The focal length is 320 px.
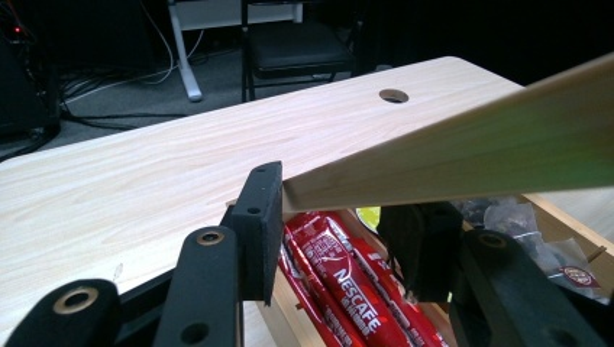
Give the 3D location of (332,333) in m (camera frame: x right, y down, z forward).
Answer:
(0.014, 0.091, 0.179)

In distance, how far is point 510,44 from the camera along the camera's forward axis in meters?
1.163

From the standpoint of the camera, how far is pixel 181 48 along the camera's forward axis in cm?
181.2

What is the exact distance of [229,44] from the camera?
7.315 ft

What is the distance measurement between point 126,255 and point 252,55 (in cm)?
101.4

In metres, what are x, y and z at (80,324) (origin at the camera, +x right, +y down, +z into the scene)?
(-0.037, 0.024, 0.050)

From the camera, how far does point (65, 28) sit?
151.3 cm

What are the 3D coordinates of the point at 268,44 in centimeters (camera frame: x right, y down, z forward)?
(-15.0, -50.8, 122.7)

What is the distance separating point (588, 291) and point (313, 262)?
183 millimetres

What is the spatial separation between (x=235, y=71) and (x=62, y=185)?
1.796 meters

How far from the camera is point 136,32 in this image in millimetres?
1499

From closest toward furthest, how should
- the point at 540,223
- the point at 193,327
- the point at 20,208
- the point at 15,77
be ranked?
the point at 193,327, the point at 540,223, the point at 20,208, the point at 15,77

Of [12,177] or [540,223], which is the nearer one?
[540,223]

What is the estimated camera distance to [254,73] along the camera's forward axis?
3.786ft

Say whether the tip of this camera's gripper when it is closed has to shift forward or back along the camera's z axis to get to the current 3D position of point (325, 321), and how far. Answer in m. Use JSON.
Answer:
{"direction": "forward", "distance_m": 0.071}

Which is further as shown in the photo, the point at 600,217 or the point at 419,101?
the point at 419,101

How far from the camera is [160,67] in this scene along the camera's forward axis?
1.901m

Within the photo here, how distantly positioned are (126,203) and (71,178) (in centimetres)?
8.2

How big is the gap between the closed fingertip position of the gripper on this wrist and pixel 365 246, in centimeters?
10.8

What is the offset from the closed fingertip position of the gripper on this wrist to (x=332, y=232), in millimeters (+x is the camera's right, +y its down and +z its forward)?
(8, 32, 101)

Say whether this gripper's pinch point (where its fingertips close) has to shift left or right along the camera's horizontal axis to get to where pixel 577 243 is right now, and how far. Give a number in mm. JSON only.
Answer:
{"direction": "right", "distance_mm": 190}

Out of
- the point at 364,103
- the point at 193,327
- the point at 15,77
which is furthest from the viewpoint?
the point at 15,77

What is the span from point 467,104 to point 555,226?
0.327 metres

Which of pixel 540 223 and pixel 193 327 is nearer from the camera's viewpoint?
pixel 193 327

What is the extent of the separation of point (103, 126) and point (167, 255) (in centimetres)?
149.1

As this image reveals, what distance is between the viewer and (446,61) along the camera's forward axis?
2.147ft

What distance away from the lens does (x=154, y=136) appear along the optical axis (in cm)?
41.4
